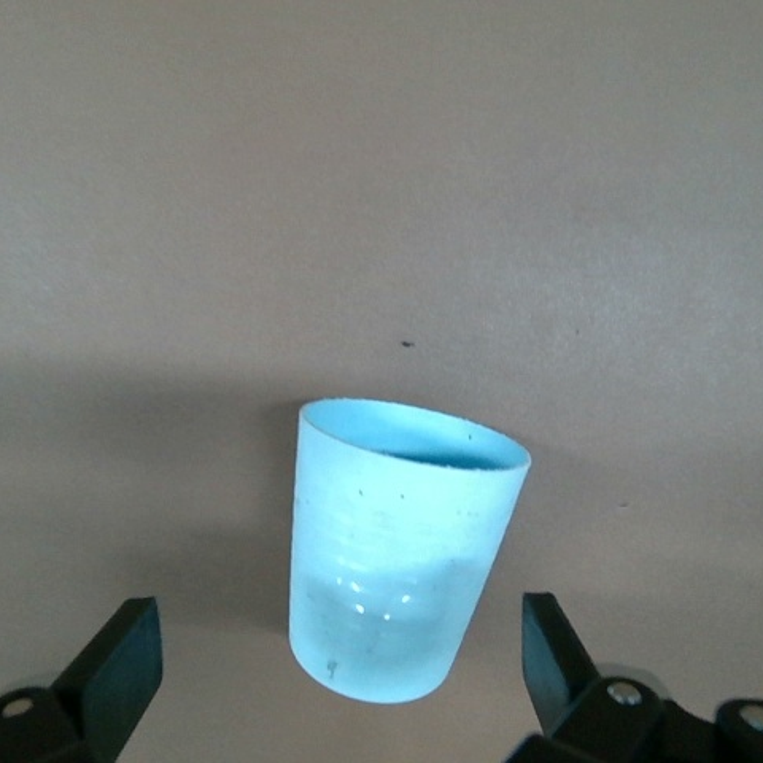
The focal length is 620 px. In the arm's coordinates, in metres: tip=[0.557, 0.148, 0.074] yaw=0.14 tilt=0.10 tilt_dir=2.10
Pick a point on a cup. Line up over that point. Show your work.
Cup: pixel (402, 549)
Going straight down, the gripper lands at: (345, 591)
Gap right in the image ≈ 0.016 m
Gap up in the image ≈ 0.014 m
Image right, in the arm's axes = (cos(yaw), sin(yaw)) = (cos(0.14), sin(0.14)) = (0.990, 0.140)
Image up, in the arm's axes = (-sin(yaw), cos(yaw)) = (-0.140, 0.990)
Move = gap right * image right + gap up * image up = 0.016 * (0.990, 0.140) + 0.014 * (-0.140, 0.990) = (0.014, 0.016) m
Target = tip + move = (0.557, 0.148) + (0.014, 0.016) = (0.571, 0.164) m
Distance to move = sqrt(0.014^2 + 0.016^2) = 0.021 m
Lined up before moving (within 0.02 m)? 0.021 >= 0.02, so no
